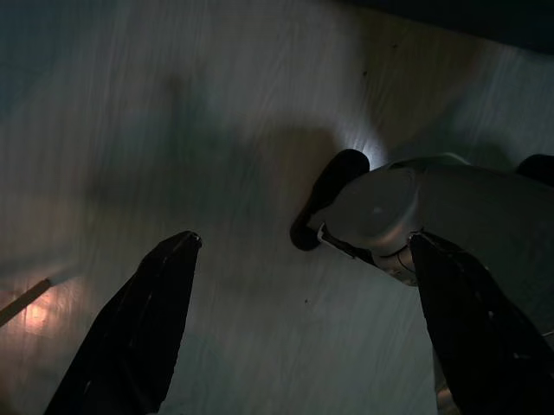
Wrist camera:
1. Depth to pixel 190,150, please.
0.563 m
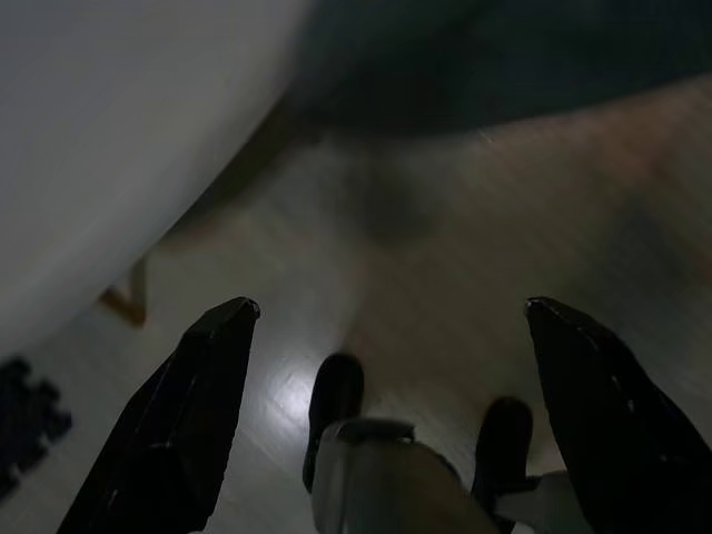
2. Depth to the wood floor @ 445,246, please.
0.632 m
